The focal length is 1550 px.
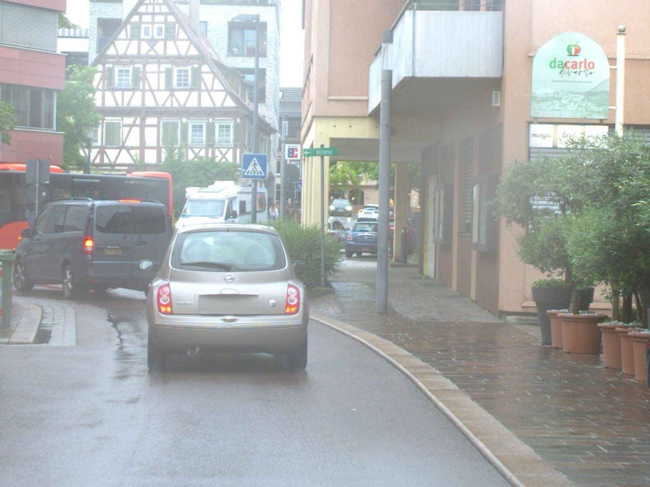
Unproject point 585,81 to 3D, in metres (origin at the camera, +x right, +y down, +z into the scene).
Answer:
(3.36, -2.08, 20.05)

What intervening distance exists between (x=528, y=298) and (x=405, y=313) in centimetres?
230

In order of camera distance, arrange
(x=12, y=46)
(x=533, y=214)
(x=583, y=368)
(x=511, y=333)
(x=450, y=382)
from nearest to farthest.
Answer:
(x=450, y=382), (x=583, y=368), (x=533, y=214), (x=511, y=333), (x=12, y=46)

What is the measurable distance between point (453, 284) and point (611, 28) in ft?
31.6

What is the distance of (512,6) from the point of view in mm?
25822

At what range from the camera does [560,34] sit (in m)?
23.6

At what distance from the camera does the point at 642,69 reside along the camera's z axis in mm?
23543

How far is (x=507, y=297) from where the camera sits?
24361mm

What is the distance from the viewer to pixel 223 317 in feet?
49.7

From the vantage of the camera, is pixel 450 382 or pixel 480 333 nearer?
pixel 450 382

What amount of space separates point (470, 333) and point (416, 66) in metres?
4.95

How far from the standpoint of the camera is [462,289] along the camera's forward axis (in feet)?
99.9

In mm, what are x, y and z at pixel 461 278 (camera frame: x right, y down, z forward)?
(2707, 692, 30675)

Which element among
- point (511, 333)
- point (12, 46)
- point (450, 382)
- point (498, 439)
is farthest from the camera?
point (12, 46)

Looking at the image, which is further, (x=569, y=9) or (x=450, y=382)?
(x=569, y=9)

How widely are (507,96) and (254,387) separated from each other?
35.5 feet

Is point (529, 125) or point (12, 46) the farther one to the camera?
point (12, 46)

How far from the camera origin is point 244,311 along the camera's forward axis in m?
15.2

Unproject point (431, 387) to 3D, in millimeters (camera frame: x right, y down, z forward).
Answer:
(966, 1290, 14036)

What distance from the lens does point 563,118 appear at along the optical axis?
20062 mm

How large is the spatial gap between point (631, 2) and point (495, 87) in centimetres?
300

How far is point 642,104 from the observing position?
928 inches

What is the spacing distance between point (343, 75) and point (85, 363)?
1699 centimetres
